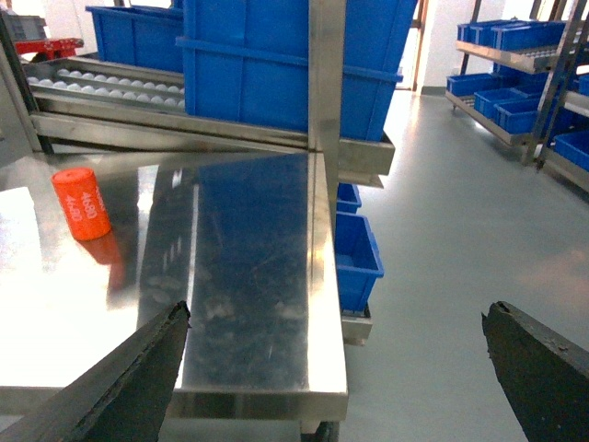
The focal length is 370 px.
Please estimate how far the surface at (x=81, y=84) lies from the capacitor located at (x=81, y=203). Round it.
78cm
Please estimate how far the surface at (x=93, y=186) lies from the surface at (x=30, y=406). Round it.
26cm
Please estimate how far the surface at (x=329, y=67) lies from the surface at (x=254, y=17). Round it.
20cm
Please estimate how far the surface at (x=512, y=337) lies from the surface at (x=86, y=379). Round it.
9cm
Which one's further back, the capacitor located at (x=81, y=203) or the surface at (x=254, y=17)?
the surface at (x=254, y=17)
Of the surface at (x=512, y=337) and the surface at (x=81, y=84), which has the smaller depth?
the surface at (x=512, y=337)
